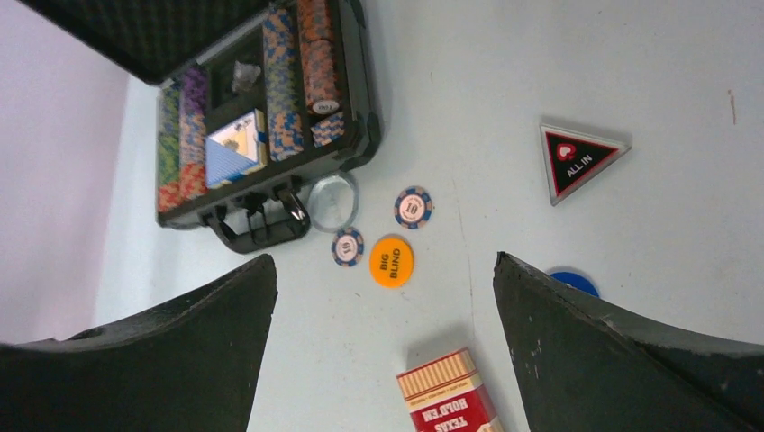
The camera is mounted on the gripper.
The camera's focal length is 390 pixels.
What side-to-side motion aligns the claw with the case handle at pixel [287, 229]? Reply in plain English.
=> My estimate is 0.108 m to the left.
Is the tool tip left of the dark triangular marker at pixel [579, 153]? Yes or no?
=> yes
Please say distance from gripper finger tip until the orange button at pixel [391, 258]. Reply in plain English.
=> 0.232 m, roughly.
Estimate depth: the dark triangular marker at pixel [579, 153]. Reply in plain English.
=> 0.303 m from the camera.
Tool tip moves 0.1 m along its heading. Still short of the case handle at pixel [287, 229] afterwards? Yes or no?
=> yes
